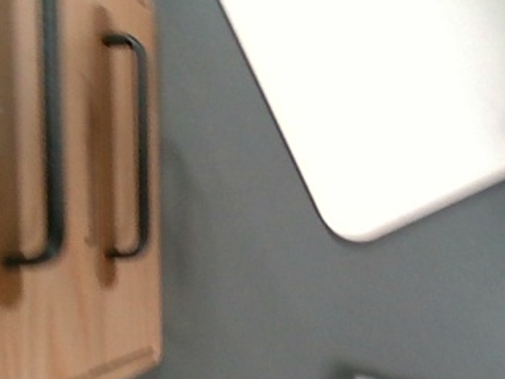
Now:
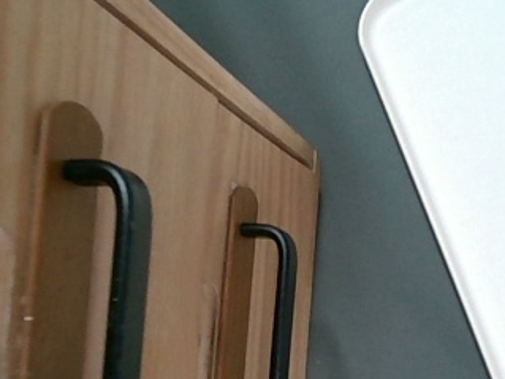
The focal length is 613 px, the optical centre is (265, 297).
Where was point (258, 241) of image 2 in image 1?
[117, 49]
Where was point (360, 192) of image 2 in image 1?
[188, 32]
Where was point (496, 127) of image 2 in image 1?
out of view
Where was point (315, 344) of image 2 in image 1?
[164, 157]
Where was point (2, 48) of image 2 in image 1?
out of view
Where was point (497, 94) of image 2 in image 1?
out of view
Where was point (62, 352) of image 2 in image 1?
[4, 72]
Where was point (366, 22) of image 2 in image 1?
out of view
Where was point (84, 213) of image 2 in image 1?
out of view
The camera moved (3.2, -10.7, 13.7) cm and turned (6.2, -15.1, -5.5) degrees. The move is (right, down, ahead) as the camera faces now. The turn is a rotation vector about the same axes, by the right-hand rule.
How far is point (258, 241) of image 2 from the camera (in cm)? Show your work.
Same point in image 1: (117, 49)
Lens distortion: small
Without the rotation = (117, 49) rotated by (-6.2, 15.1, 5.5) degrees = (303, 123)
Parallax in y = 123 − 241 = -118 px
Pixels from centre = 123 − 297 = -174 px
Depth = (focal length × move down − pixels from centre × move ahead) / parallax = (613 × (-10.7) − (-174) × 13.7) / (-118) = (-6559.1 − (-2383.8)) / (-118) = -4175.3 / (-118) = 35.4 cm
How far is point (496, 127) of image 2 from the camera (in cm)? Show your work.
Same point in image 1: out of view, so can't triangulate
Depth ≈ 42.6 cm
